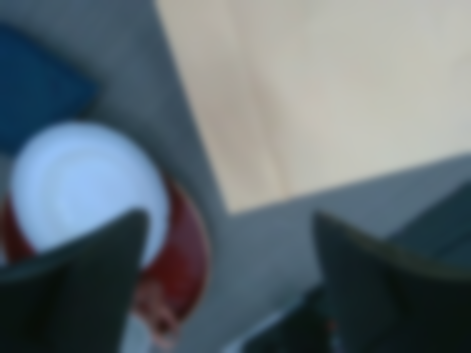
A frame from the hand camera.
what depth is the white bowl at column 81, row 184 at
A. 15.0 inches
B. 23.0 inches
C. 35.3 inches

A.

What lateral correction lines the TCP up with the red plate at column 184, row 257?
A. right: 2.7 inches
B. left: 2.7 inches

B.

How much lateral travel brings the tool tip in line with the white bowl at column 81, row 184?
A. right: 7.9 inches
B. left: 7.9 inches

B.

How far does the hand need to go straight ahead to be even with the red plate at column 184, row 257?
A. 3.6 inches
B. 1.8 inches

A.

